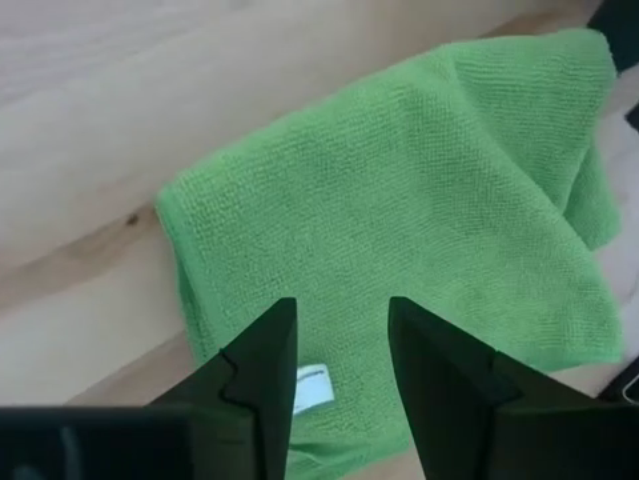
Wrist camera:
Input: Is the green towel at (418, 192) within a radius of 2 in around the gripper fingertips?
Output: nope
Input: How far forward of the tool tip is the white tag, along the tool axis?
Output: 1.6 in
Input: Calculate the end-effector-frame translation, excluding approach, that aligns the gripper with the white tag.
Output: 0.2 in to the left / 2.2 in down
